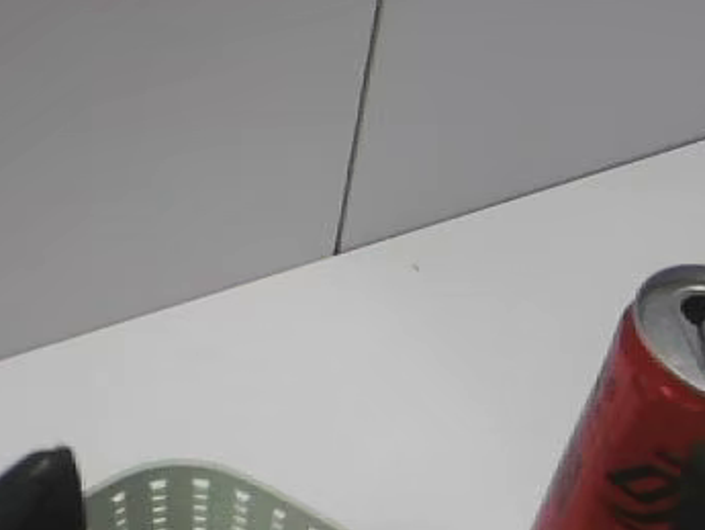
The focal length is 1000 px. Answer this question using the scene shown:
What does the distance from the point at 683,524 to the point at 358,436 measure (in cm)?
30.7

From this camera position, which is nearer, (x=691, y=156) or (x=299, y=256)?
(x=299, y=256)

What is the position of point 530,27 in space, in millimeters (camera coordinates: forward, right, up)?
(470, 83, 111)

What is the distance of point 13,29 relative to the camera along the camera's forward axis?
0.328m

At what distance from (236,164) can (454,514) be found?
16.8 centimetres

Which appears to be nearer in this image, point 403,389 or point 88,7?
point 88,7

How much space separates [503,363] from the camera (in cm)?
46.0

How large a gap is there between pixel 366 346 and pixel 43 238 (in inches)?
5.89

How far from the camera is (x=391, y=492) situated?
1.304ft

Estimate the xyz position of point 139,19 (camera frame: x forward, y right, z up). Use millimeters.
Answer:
(352, -74, 86)

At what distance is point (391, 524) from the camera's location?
38.6 cm

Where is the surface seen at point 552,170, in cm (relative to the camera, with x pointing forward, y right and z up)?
(56.3, 11.3, 5.3)

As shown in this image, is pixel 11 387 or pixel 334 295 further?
pixel 334 295

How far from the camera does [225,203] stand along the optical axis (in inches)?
17.06

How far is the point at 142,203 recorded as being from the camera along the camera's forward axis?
0.407 meters

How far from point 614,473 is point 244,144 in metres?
0.207

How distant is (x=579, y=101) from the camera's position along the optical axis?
0.534 metres

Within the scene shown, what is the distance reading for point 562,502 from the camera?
320 millimetres

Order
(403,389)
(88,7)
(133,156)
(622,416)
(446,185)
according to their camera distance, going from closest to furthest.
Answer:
(622,416), (88,7), (133,156), (403,389), (446,185)

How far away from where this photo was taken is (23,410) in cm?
40.2

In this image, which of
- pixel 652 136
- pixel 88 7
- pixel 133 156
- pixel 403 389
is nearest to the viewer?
pixel 88 7

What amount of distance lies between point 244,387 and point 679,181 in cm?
31.1

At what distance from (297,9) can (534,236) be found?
209mm
